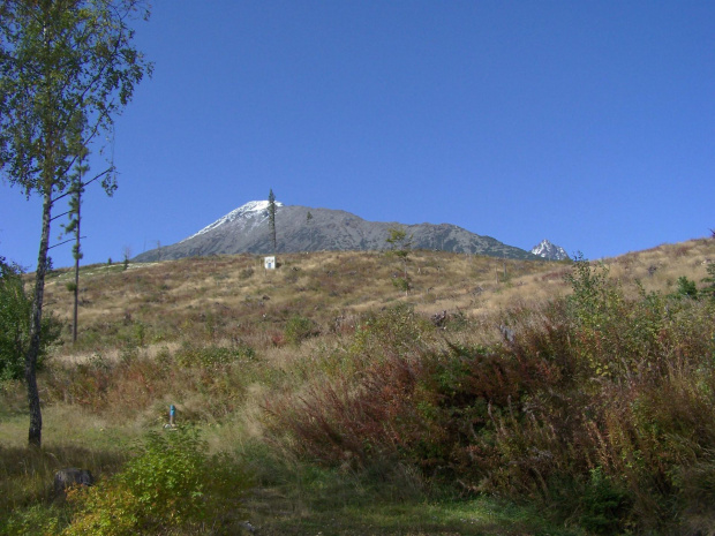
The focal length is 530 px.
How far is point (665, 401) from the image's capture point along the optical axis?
514cm

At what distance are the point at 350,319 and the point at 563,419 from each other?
11.1 metres

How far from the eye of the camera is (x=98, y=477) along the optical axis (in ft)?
22.7

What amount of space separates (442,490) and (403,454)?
696mm

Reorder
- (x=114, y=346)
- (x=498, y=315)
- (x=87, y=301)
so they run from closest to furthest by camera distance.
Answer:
1. (x=498, y=315)
2. (x=114, y=346)
3. (x=87, y=301)

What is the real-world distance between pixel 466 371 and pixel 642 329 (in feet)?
7.35

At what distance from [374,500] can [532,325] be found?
136 inches

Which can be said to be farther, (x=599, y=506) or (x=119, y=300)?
(x=119, y=300)

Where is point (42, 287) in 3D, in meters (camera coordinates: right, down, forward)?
(-5.10, 0.32, 8.65)

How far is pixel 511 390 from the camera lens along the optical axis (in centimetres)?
650

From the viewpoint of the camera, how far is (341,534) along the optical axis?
16.5ft

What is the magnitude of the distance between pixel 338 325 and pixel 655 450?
11924 mm

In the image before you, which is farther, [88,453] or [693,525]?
[88,453]

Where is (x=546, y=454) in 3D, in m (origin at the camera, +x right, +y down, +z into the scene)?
(1.93, 1.91, 5.46)

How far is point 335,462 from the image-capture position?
7.34 m

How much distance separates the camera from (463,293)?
37.6 m

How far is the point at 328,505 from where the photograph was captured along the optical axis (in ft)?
19.9

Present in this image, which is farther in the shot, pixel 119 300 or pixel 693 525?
pixel 119 300

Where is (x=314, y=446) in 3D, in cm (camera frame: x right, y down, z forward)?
(-62, 255, 764)

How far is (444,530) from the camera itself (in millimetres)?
4949

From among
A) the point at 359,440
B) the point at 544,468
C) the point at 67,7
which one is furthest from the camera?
the point at 67,7

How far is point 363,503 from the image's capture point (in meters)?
6.07

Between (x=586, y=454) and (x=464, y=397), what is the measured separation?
1.80m
